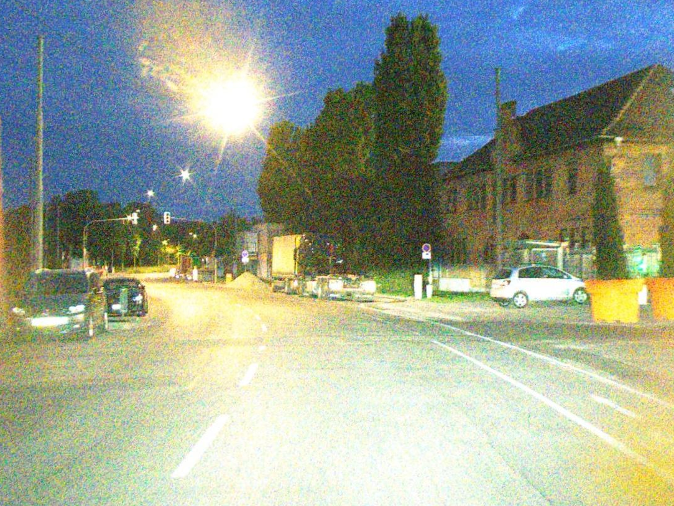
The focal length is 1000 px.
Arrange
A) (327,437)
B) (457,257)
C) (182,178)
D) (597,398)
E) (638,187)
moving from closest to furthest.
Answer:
1. (327,437)
2. (597,398)
3. (638,187)
4. (457,257)
5. (182,178)

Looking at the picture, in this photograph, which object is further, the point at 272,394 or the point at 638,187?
the point at 638,187

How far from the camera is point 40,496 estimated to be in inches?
274

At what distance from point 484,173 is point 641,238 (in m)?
14.3

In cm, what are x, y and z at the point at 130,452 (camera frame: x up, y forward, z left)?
(-161, 863, 175)

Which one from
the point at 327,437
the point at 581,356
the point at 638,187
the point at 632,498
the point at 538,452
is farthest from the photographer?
the point at 638,187

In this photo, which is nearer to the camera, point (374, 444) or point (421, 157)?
point (374, 444)

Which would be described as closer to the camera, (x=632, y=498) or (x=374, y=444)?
(x=632, y=498)

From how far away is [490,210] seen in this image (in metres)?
56.2

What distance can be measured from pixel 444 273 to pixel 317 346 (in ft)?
144

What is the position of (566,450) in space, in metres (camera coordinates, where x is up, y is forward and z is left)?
(-1.62, 8.56, -1.98)

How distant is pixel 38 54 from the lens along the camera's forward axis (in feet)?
144

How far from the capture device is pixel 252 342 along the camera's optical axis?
2205 cm

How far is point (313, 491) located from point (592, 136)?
39494 millimetres

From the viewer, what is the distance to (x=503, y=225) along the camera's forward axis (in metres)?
49.4

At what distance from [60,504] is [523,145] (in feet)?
155

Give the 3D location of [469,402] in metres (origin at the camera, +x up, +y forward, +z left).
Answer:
(-1.69, 11.83, -1.58)

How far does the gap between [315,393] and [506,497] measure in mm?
6062

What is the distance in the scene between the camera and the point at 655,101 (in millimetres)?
46316

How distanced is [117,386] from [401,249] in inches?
1902

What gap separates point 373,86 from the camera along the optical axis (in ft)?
252

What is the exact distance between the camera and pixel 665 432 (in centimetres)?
972

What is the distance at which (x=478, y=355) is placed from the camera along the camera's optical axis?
61.4 ft
